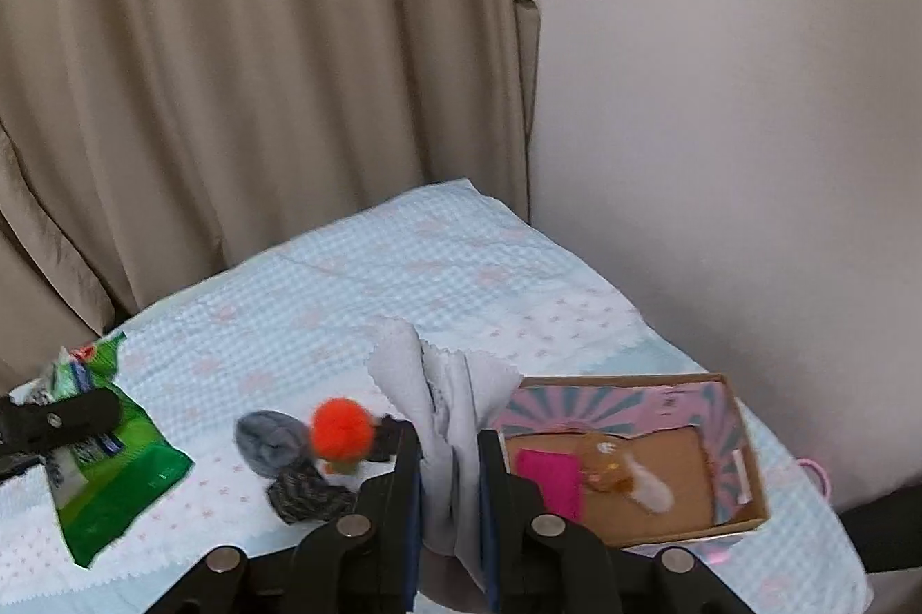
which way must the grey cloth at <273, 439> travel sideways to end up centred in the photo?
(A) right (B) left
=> (A) right
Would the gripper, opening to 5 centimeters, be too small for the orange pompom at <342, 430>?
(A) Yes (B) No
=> (A) Yes
